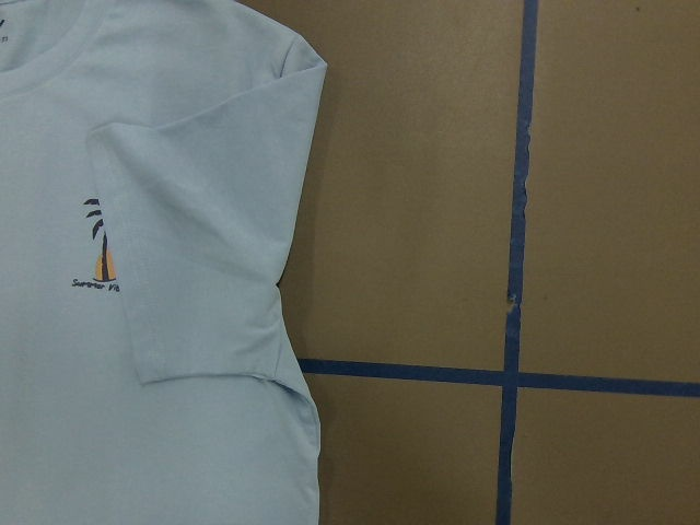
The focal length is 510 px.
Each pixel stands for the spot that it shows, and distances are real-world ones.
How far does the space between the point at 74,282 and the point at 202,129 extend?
5.56 inches

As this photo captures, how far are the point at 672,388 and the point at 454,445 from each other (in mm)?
153

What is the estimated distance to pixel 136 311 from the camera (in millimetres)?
354

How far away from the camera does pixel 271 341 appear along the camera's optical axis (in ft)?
1.139

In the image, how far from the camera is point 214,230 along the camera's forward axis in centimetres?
35.6

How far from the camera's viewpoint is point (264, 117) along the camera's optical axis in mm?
357

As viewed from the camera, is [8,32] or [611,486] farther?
[8,32]

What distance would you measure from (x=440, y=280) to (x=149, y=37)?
0.272 m

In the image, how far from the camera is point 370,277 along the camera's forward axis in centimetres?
35.3

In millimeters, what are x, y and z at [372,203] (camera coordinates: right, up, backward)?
(15, 40, -355)

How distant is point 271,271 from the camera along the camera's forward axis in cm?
35.3

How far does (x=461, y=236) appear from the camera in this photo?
352 mm

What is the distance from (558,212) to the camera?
351 mm

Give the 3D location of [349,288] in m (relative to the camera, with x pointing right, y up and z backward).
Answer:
(-0.001, -0.019, -0.353)

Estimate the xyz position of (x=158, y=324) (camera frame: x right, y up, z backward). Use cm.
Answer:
(-13.5, -4.4, -35.4)

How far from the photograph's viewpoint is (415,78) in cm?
35.9

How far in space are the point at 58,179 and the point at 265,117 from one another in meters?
0.155

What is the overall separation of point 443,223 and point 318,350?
0.407 feet

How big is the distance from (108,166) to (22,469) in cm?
22.0
